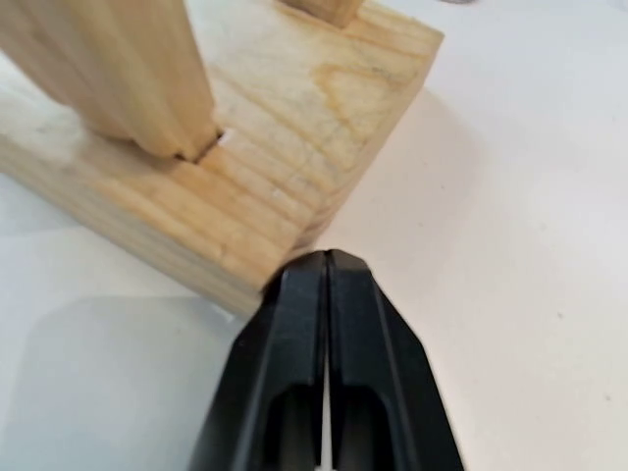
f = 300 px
camera distance: pixel (101, 423) less than pixel (322, 22)?
=> yes
Which is closer to the camera if you compare pixel (411, 70) and pixel (271, 146)? Use a full sentence.
=> Comparing pixel (411, 70) and pixel (271, 146), the smaller distance from the camera belongs to pixel (271, 146).
how far away is pixel (118, 427) from the camera in this shot
I need it in inches. Use a full sentence.
=> The range from the camera to pixel (118, 427) is 2.9 inches.
